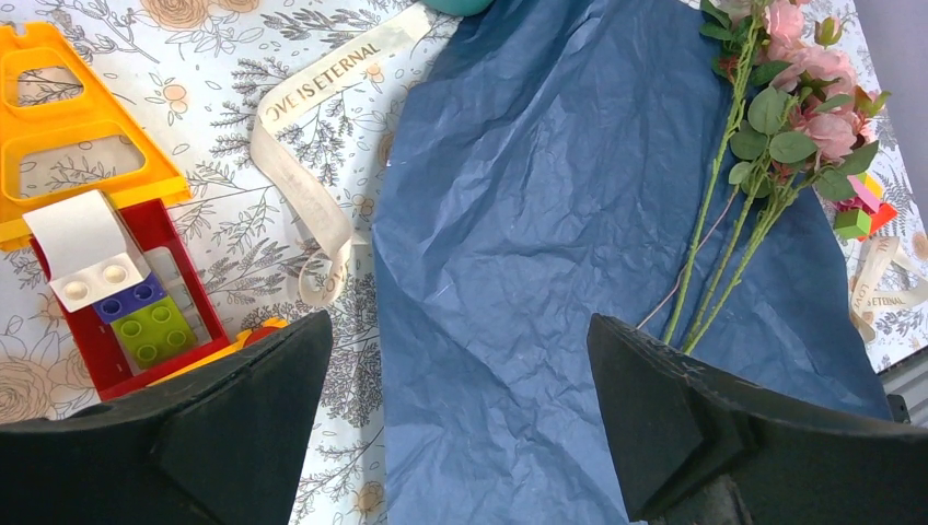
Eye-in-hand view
1. From the camera's view, which side of the cream ribbon located at (333,73) should you push, right or left, to slide it away from the toy located at (82,119)?
left
2. In the camera image, which way should you move to go from the cream ribbon located at (333,73) toward the toy located at (82,119), left or right?
left
